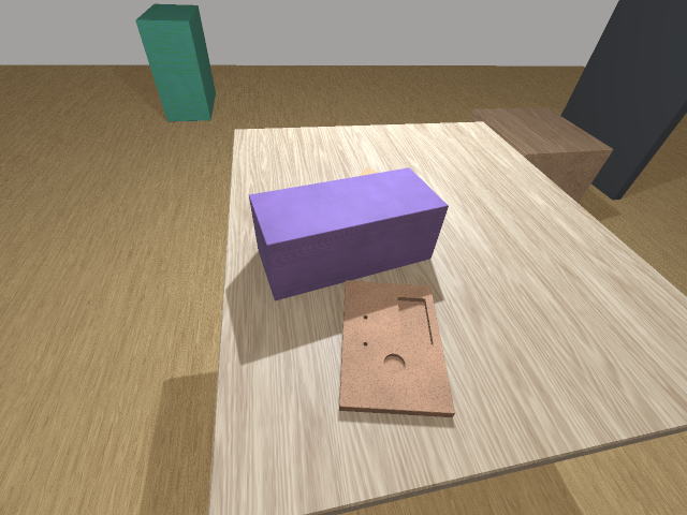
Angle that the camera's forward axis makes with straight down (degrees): 46 degrees
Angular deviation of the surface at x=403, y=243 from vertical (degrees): 0 degrees
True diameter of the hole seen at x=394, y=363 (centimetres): 2.5cm
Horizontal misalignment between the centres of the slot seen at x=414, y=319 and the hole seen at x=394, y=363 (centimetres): 6.9cm
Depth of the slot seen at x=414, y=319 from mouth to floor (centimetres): 0.7cm
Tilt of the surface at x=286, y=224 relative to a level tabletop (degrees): 0 degrees
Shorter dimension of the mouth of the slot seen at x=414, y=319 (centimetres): 3.8cm
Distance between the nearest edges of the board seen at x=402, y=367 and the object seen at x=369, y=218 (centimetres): 0.5cm
